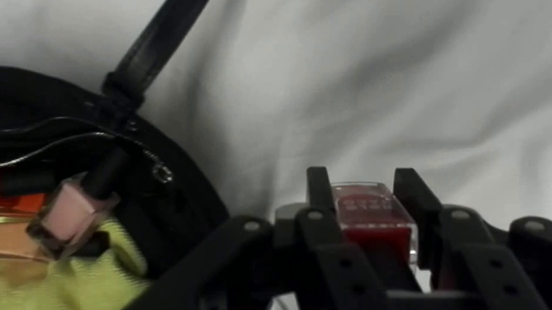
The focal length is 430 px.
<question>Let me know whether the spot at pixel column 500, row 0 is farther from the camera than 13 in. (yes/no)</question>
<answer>no</answer>
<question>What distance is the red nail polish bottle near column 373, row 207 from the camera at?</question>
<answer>around 6.0 in</answer>
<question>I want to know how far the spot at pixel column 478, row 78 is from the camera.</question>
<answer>around 10.5 in</answer>
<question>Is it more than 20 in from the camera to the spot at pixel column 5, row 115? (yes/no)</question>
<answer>no</answer>
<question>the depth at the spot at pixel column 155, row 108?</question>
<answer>around 11.3 in</answer>
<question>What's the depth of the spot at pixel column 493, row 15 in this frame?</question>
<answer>around 9.9 in</answer>
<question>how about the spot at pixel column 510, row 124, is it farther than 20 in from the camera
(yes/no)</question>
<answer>no</answer>
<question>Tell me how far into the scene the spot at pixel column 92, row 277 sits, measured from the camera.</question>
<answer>around 10.5 in</answer>
